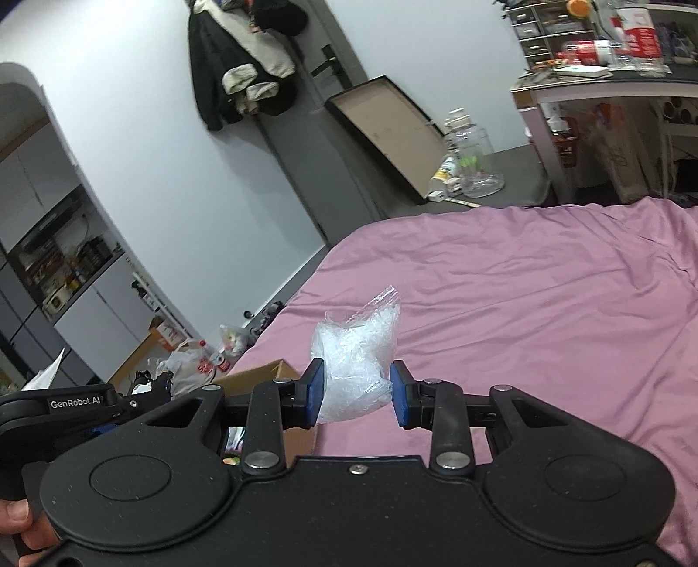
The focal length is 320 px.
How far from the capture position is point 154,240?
1250 millimetres

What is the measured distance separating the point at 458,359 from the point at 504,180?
0.573 m

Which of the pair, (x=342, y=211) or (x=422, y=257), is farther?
(x=342, y=211)

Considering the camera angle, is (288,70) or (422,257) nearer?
(422,257)

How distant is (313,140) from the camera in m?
1.441

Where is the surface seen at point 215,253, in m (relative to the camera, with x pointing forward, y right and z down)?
(1.472, -0.697, -0.172)

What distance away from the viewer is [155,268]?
126.1cm

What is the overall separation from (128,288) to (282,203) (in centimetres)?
149.1

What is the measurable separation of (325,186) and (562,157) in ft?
3.968

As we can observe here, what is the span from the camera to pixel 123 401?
0.146m

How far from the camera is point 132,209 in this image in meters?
1.160

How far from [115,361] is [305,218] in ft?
6.230

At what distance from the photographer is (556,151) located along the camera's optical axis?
1.861ft

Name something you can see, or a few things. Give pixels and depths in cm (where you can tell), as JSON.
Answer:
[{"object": "bed", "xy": [523, 305], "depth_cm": 39.3}, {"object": "clear crinkled plastic bag", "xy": [356, 353]}, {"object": "box", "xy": [261, 377]}]

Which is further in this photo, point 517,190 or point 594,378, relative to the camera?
point 517,190

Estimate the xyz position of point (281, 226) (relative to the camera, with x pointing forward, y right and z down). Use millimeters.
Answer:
(1730, -428, -342)

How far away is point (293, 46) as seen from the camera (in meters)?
1.086

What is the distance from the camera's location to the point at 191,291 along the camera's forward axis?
1.397 meters
